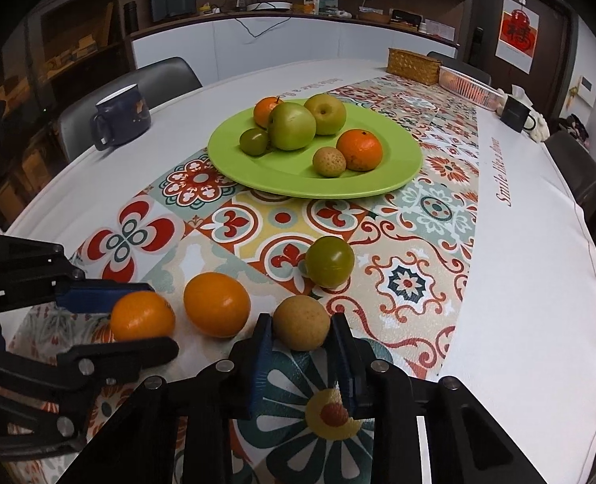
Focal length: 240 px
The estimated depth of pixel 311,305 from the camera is 113 millimetres.
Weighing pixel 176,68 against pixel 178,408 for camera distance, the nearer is pixel 178,408.
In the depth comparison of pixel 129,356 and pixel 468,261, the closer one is pixel 129,356.
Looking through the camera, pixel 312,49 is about 1278 millimetres away.
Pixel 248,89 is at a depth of 420 millimetres.
